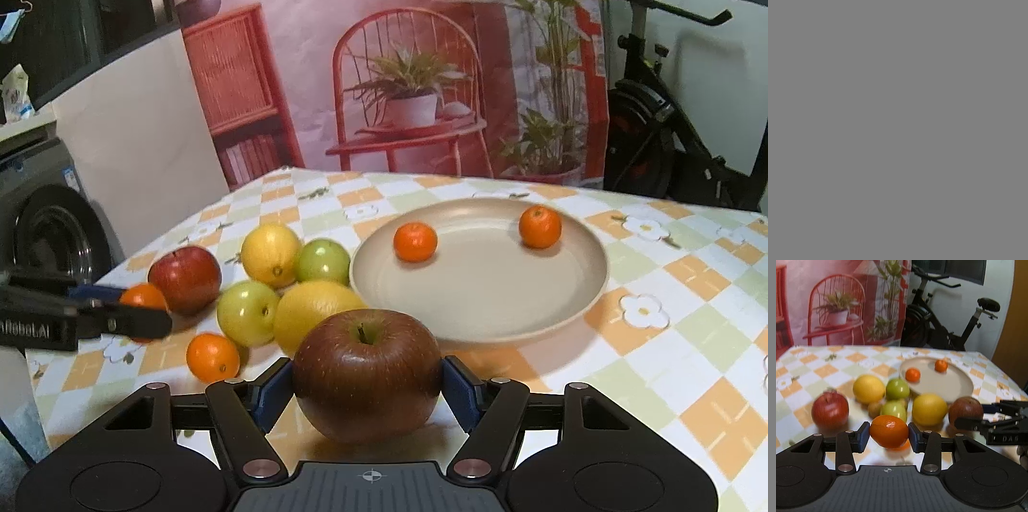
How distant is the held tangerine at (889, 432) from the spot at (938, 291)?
About 166.5 cm.
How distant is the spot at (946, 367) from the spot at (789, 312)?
About 75.8 cm.
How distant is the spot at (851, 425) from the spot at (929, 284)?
About 168.8 cm.
